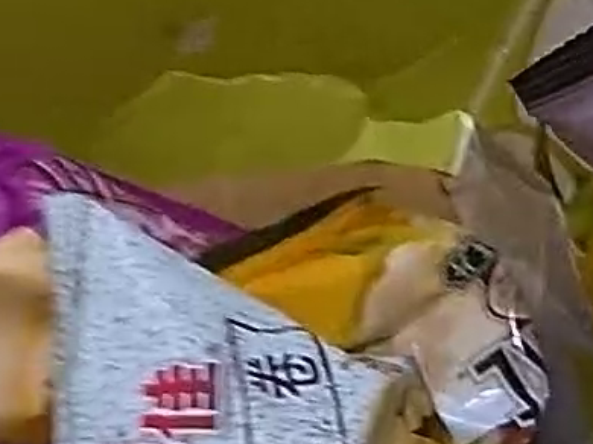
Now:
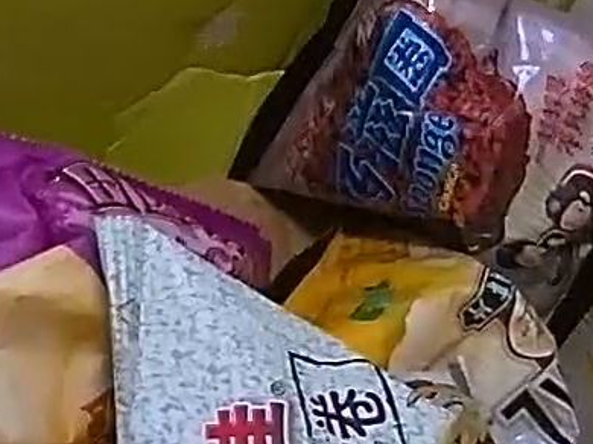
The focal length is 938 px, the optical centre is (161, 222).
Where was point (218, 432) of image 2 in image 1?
[154, 390]
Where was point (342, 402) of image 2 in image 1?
[277, 364]
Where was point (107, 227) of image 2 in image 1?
[55, 203]
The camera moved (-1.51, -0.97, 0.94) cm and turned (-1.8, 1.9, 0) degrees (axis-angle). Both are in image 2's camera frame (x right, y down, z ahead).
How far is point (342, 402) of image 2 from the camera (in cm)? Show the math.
Same point in image 1: (277, 364)
Lens distortion: small
Corrected for the turn = (277, 364) rotated by (1.8, -1.9, 0) degrees = (245, 334)
Shift in x = 245 − 342 = -97 px
Pixels from centre = 245 − 161 = 84 px
Depth = (focal length × move right − pixels from centre × move ahead) / shift = (938 × (-1.51) − 84 × 0.94) / (-97) = (-1416.38 − 78.96) / (-97) = -1495.34 / (-97) = 15.4 cm
